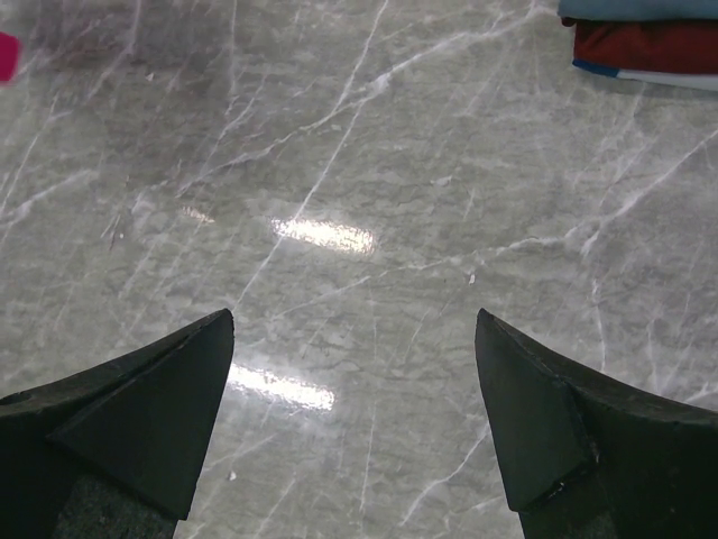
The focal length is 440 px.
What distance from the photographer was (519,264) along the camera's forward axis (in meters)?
0.34

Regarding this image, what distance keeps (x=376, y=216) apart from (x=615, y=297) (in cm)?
19.5

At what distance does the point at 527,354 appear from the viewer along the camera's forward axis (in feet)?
0.34

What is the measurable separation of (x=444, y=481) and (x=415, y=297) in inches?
5.71

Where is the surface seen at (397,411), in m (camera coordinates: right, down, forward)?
(0.024, 0.116, 0.354)

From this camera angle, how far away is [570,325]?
1.095ft

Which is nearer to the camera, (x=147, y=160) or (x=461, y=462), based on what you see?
(x=461, y=462)

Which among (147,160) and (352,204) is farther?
(147,160)

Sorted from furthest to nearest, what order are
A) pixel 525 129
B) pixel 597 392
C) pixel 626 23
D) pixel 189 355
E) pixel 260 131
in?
pixel 260 131
pixel 525 129
pixel 626 23
pixel 189 355
pixel 597 392

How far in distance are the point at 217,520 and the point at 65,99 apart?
1.433 feet

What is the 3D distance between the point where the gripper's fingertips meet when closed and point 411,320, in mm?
214

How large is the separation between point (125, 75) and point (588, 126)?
1.423 ft

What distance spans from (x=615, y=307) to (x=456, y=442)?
15.9 centimetres

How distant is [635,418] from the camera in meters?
0.06

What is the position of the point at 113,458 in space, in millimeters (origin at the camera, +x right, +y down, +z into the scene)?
(-47, 36, 81)

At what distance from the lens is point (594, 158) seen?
341 mm

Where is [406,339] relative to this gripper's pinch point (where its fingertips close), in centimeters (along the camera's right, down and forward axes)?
(3.7, 4.0, 20.8)

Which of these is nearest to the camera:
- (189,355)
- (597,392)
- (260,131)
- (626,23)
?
(597,392)

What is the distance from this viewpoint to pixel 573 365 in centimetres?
9.8

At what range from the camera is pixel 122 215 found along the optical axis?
42.2 cm

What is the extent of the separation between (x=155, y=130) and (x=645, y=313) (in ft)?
1.49

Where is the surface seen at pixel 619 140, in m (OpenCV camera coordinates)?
(0.195, -0.098, 0.338)

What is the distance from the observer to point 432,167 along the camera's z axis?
366 mm

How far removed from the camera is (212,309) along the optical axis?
0.40m

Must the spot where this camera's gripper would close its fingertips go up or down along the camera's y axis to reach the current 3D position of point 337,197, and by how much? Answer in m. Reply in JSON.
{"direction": "up", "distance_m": 0.079}

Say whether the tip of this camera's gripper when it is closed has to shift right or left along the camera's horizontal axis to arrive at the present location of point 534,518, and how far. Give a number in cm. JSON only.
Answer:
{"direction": "right", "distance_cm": 4.2}

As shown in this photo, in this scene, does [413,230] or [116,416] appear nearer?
[116,416]
